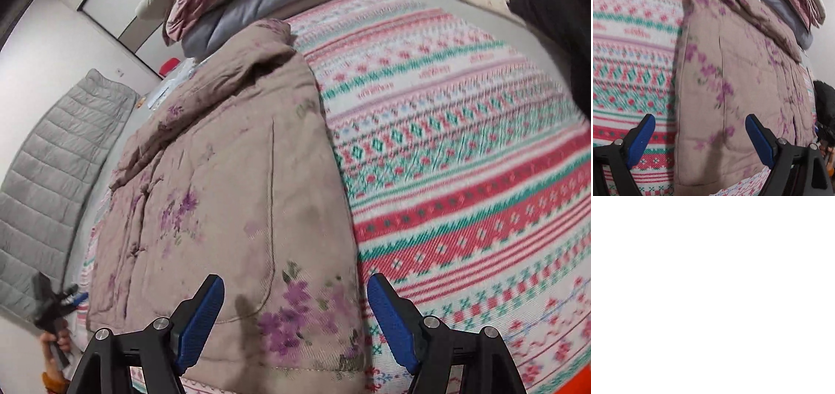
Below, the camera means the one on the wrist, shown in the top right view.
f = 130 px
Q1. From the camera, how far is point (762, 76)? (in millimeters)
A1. 237 mm

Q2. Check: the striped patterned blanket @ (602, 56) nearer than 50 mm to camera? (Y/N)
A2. N

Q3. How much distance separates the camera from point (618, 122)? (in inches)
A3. 4.1 in

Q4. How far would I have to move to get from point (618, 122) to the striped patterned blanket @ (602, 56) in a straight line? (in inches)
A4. 3.3 in

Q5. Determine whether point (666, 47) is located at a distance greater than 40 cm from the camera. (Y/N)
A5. N

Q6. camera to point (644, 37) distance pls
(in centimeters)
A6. 14.0 cm

